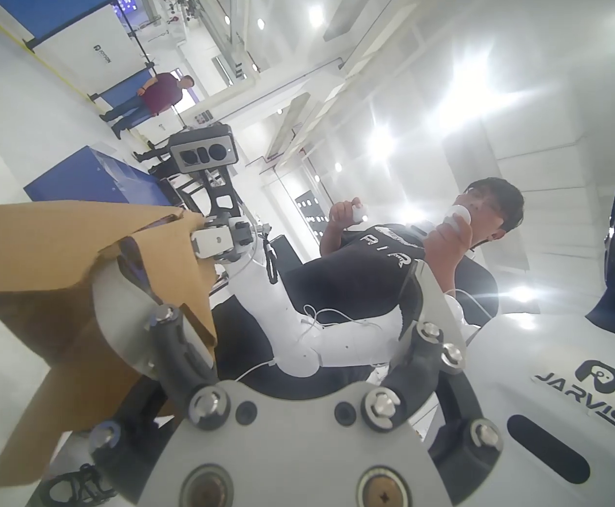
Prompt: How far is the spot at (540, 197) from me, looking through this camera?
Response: Roughly 4.12 meters.

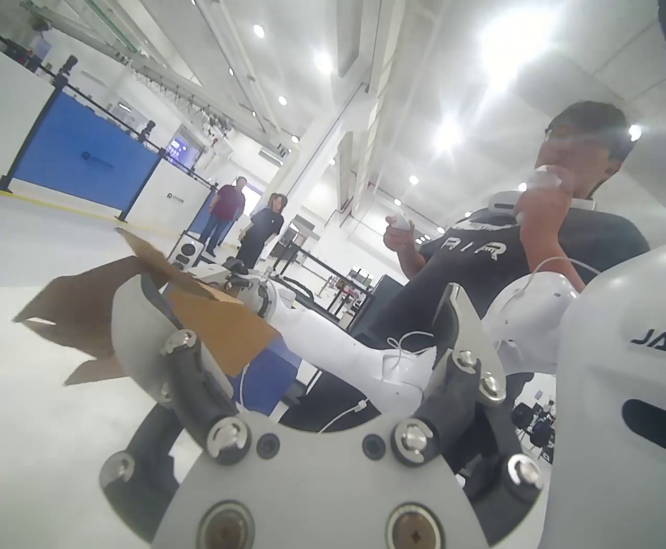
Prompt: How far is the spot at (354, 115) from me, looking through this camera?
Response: Roughly 5.35 meters.

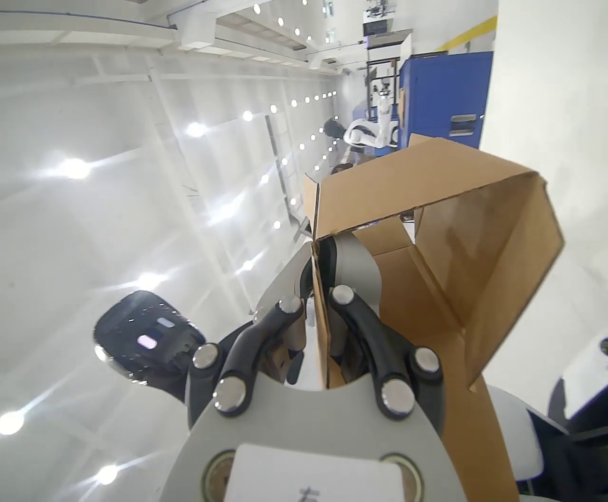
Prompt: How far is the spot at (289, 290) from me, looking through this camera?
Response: Roughly 0.10 meters.

